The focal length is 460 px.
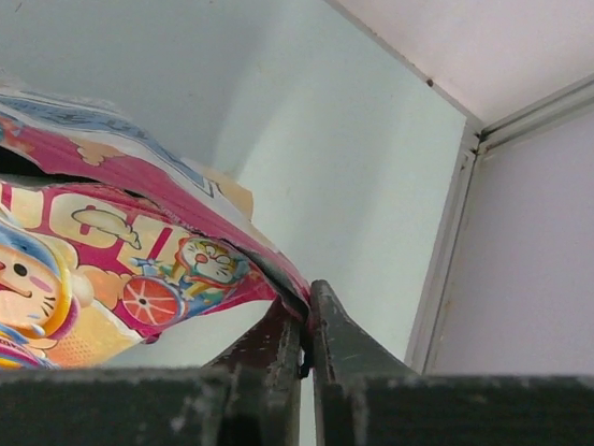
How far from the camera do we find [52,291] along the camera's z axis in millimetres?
159

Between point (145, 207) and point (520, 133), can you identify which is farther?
point (520, 133)

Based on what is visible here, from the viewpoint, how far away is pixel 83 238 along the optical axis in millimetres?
138

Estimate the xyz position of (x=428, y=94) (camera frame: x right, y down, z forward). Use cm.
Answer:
(17.2, -16.9, 60.7)

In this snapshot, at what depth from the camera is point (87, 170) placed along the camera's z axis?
0.337 feet

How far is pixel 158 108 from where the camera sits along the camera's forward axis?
0.425 m

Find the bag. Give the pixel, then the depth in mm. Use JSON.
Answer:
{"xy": [11, 265], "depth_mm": 155}

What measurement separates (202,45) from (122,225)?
37.8 cm

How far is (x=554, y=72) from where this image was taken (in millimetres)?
562

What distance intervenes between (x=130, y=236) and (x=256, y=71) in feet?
1.272

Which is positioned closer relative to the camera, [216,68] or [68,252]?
[68,252]

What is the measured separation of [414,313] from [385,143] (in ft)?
0.659

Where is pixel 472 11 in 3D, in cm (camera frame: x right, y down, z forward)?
(20.3, -24.5, 53.3)

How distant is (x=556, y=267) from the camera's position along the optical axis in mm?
479

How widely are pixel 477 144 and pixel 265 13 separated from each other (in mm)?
347

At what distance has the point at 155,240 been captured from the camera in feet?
0.443

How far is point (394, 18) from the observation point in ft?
1.886

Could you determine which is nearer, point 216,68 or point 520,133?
point 216,68
